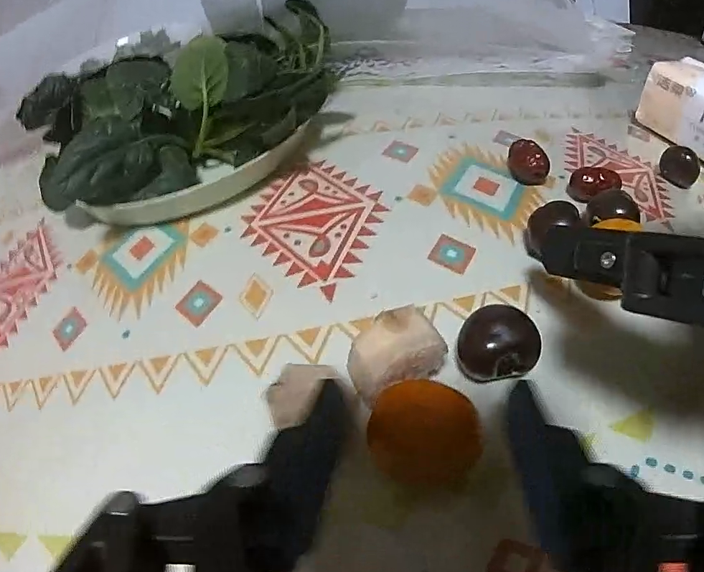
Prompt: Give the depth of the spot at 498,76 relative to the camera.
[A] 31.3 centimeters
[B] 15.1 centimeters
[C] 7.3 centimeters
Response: [A] 31.3 centimeters

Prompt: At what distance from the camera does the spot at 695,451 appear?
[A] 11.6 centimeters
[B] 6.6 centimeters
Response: [A] 11.6 centimeters

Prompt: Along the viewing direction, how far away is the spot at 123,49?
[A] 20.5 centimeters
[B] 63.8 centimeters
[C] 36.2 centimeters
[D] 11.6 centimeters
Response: [C] 36.2 centimeters

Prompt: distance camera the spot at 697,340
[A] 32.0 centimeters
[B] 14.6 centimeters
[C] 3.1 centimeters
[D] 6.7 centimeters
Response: [B] 14.6 centimeters

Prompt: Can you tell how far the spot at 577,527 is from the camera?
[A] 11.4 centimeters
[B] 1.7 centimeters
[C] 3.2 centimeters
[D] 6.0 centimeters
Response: [D] 6.0 centimeters

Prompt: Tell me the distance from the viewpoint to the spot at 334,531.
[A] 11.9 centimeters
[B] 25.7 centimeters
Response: [A] 11.9 centimeters

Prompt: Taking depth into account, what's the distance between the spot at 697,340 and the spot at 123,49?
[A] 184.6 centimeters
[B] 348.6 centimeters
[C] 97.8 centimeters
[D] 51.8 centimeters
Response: [D] 51.8 centimeters

